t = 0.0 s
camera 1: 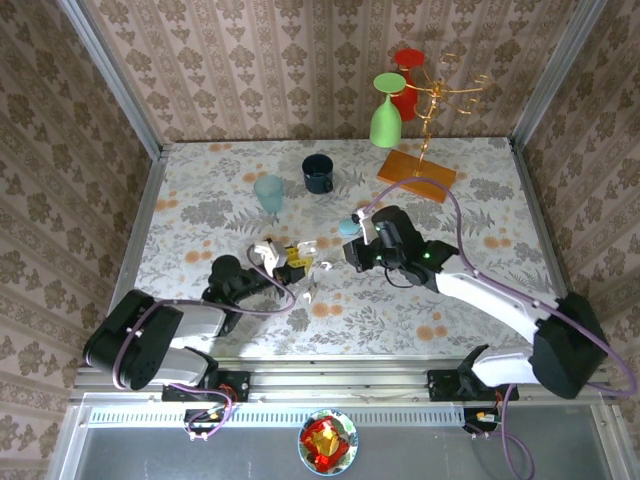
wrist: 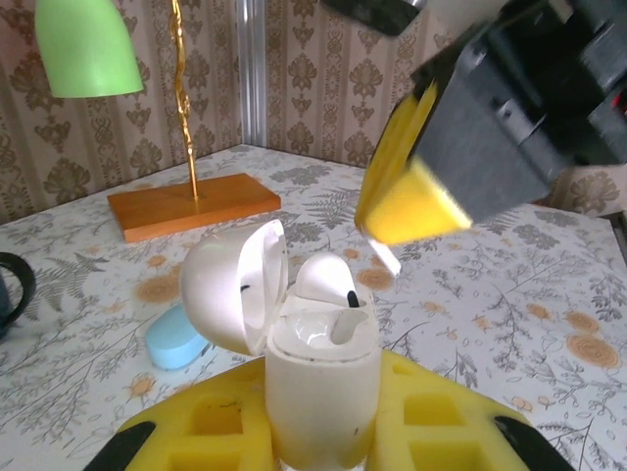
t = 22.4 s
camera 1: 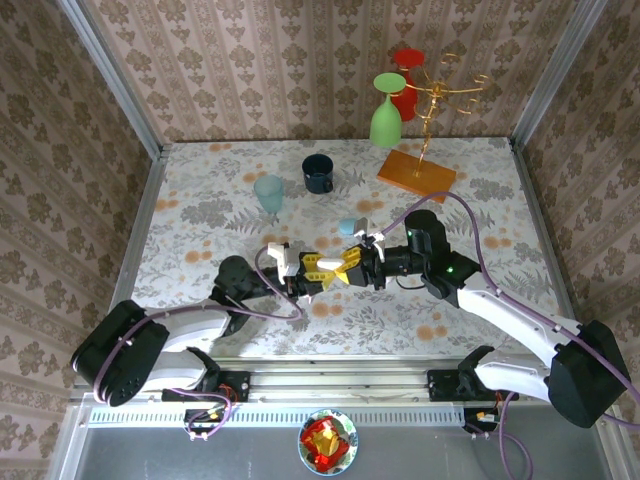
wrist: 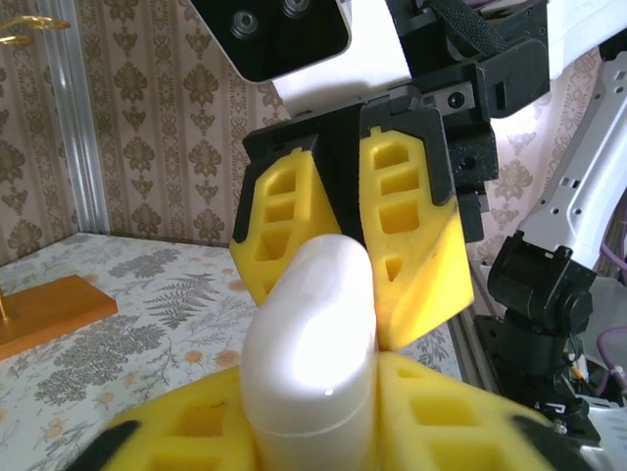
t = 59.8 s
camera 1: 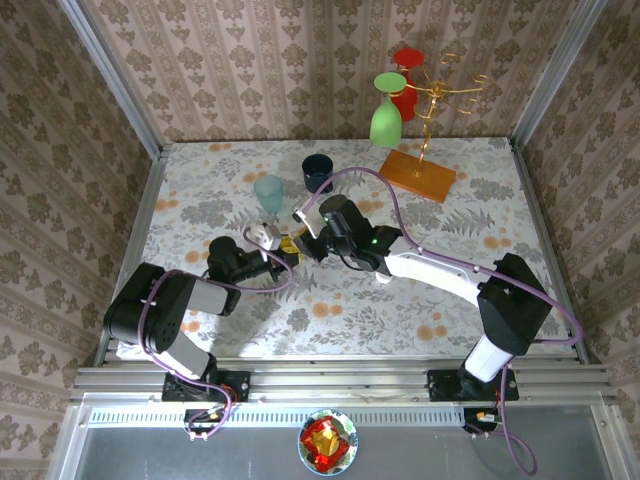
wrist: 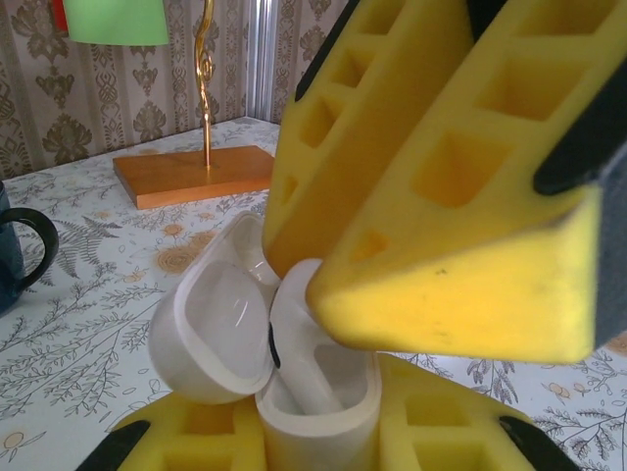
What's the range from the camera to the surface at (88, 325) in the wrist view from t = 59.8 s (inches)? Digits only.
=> 10.8
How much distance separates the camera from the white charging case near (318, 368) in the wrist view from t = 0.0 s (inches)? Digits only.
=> 2.2
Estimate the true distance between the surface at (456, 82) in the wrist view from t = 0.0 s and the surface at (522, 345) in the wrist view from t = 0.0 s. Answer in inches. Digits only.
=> 11.0
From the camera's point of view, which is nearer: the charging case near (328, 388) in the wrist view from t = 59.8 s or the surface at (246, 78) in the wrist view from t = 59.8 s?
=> charging case near (328, 388) in the wrist view from t = 59.8 s
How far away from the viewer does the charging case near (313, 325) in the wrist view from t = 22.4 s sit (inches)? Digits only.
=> 2.3
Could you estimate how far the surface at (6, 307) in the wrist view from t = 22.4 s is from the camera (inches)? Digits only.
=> 18.0
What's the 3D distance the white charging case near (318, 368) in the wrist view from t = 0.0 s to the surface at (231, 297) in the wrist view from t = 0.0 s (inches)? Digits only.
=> 0.7
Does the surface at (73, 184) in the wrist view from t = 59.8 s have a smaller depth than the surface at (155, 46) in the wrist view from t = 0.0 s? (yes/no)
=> Yes
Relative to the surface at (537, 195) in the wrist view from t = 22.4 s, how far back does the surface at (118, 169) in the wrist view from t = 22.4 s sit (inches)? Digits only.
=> 4.6
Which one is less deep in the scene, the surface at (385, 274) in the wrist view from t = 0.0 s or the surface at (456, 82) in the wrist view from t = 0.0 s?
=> surface at (456, 82) in the wrist view from t = 0.0 s
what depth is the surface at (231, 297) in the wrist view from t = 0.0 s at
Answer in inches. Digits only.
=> 2.5
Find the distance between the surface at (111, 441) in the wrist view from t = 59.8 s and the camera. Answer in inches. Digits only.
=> 2.2
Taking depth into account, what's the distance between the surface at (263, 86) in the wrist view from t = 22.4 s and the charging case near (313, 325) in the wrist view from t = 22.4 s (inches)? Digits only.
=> 26.8
